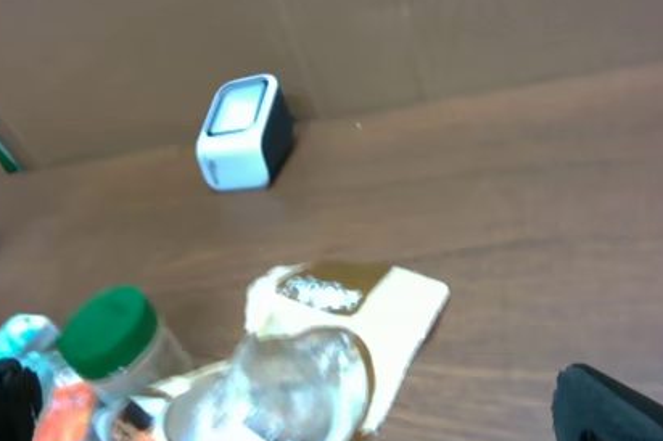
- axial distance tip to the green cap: 8 in
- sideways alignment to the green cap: 5 in left
